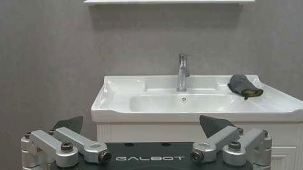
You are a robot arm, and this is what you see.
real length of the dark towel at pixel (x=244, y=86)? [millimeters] 138 millimetres
